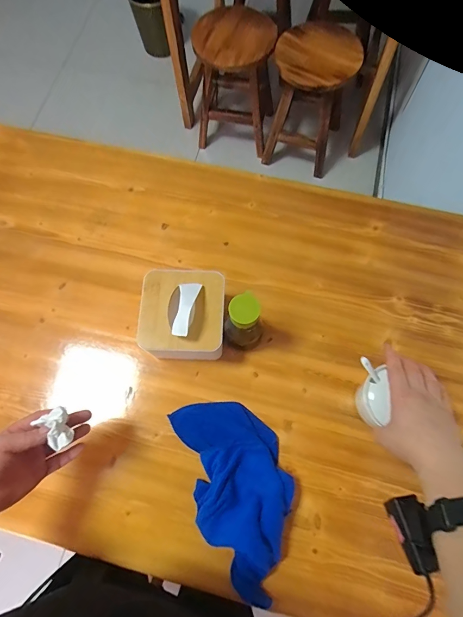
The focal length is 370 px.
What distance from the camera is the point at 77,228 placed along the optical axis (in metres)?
0.678

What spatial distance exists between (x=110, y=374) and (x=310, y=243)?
40.9 cm

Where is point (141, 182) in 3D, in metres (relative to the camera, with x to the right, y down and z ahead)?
(-0.174, -0.244, 0.710)

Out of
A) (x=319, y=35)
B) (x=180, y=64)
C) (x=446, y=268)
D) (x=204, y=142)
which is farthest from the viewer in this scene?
(x=204, y=142)

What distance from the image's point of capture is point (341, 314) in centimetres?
62.1

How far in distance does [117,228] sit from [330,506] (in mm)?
584

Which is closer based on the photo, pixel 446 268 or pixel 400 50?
pixel 446 268

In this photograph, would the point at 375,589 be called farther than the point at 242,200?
No

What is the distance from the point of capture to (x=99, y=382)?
585 mm

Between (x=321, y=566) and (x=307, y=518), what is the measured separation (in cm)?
6.0

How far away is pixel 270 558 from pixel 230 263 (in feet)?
1.467

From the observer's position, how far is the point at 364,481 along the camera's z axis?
0.534 meters

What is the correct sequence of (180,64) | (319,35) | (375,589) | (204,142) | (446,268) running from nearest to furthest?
1. (375,589)
2. (446,268)
3. (319,35)
4. (180,64)
5. (204,142)

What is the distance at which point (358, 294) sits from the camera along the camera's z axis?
2.059ft

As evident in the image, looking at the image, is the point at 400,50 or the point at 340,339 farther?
the point at 400,50

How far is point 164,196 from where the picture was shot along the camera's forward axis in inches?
27.79

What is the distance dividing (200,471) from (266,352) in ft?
0.683

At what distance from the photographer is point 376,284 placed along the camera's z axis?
0.631m

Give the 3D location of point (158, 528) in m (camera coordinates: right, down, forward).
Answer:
(-0.104, 0.317, 0.527)

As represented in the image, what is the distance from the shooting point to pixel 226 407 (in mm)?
583

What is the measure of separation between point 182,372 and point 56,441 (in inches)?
8.37

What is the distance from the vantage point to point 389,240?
2.136 feet

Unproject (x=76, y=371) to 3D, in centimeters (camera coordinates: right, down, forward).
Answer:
(-25.2, 10.2, 59.4)
